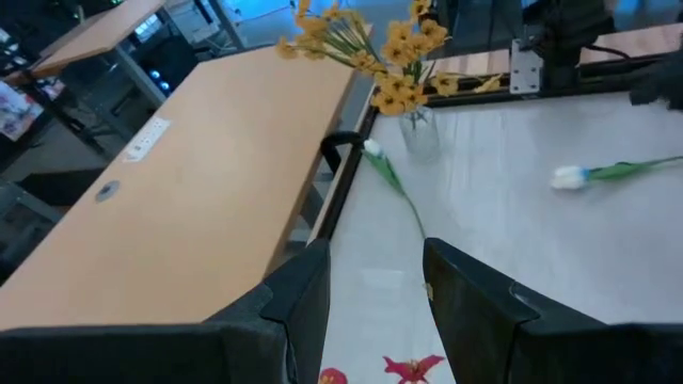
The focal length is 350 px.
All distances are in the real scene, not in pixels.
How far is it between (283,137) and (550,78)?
57.8cm

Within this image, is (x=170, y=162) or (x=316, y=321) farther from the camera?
(x=170, y=162)

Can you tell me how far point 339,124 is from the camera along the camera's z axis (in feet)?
2.768

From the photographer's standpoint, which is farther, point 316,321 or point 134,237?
point 134,237

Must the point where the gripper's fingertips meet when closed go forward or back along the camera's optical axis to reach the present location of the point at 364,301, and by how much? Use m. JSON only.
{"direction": "forward", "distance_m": 0.416}

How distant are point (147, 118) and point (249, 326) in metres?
3.845

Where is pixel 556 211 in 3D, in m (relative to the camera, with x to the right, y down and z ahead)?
(0.315, 0.024, 0.510)

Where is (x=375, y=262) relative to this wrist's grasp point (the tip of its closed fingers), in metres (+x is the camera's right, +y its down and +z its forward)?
(0.039, 0.091, 0.453)

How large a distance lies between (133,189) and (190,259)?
1.283ft

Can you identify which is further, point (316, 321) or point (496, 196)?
point (496, 196)

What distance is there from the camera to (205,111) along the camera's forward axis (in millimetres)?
1087

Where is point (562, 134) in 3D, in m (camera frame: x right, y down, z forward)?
(0.380, -0.105, 0.597)

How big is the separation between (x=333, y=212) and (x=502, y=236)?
0.956 feet

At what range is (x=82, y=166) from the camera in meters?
3.352

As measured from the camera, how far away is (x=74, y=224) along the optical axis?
3.001 ft

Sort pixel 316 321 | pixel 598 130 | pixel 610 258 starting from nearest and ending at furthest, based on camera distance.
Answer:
pixel 316 321 → pixel 610 258 → pixel 598 130

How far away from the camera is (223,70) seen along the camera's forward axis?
4.137 feet

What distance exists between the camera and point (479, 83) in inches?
29.15

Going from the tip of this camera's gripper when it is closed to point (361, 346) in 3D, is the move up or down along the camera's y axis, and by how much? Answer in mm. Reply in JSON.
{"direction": "down", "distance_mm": 192}

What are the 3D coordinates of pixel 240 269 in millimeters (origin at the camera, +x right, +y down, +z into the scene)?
(-187, 133, 620)

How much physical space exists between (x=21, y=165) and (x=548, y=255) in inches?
211.26

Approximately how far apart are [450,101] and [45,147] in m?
5.075

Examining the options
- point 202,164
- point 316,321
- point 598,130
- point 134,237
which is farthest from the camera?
point 202,164

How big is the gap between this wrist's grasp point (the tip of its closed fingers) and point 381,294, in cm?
43.6

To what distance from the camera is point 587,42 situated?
0.564 metres

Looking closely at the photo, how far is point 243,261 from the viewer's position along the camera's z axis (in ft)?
2.062

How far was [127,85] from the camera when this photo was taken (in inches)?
125.04
